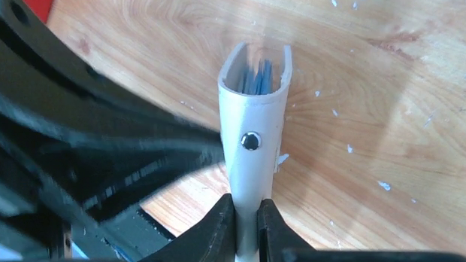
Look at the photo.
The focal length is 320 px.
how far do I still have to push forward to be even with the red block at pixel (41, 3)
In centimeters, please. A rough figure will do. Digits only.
21
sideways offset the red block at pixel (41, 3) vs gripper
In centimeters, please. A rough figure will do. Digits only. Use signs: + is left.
+19
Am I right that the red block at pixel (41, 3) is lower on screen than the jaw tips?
no
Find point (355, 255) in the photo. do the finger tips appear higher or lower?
higher
